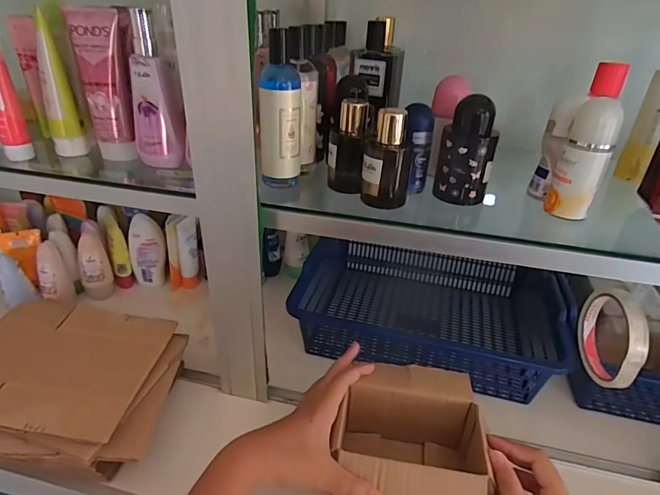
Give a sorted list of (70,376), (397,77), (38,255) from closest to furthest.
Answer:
1. (70,376)
2. (397,77)
3. (38,255)

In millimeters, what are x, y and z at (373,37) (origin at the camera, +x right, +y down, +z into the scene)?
(53, -255, 511)

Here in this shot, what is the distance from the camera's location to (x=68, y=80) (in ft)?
1.54

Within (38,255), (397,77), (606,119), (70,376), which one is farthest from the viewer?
(38,255)

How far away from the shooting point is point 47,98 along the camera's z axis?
1.550 ft

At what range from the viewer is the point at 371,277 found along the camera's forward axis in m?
0.75

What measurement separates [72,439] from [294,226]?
0.29m

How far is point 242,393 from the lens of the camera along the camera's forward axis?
0.52 metres

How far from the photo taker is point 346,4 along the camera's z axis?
32.81 inches

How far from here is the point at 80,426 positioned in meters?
0.39

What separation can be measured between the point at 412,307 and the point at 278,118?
0.39m

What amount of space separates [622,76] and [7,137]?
0.64 metres

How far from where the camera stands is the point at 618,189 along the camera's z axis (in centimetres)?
51.4

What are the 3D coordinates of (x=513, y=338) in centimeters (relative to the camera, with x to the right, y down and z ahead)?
(26.9, 13.3, 62.3)

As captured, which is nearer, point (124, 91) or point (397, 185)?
point (397, 185)

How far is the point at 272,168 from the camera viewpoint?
43.1cm

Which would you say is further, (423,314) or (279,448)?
(423,314)

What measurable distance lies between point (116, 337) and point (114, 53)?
1.033 ft

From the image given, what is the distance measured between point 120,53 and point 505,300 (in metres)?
0.64

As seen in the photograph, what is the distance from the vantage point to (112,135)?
487 millimetres

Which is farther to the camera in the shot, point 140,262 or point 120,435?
point 140,262

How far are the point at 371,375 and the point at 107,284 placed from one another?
1.464ft

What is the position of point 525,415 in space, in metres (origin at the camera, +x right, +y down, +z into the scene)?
(0.234, 0.201, 0.509)
